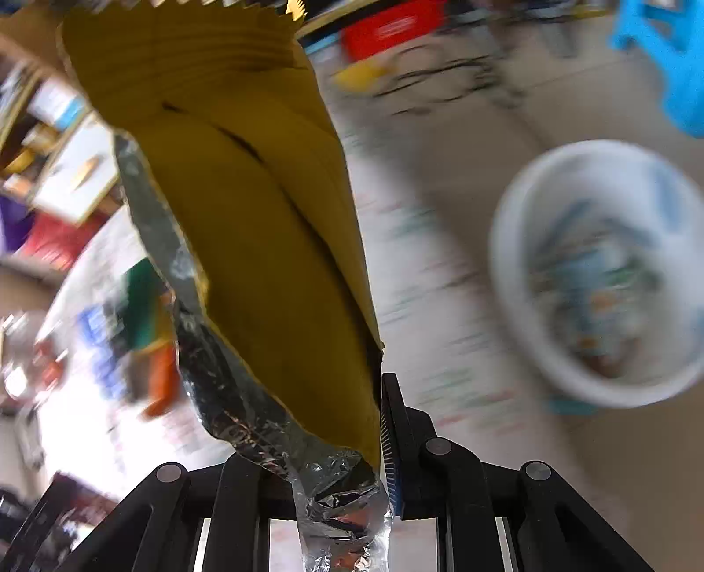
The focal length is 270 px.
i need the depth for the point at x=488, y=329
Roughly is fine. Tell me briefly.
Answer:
The point at x=488, y=329 appears at a camera distance of 17 centimetres.
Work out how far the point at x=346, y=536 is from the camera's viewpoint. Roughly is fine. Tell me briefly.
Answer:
Relative to the camera, the point at x=346, y=536 sits at a depth of 7 centimetres.
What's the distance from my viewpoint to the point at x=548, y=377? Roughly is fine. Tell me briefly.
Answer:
The distance between the lens and the point at x=548, y=377 is 14 centimetres.
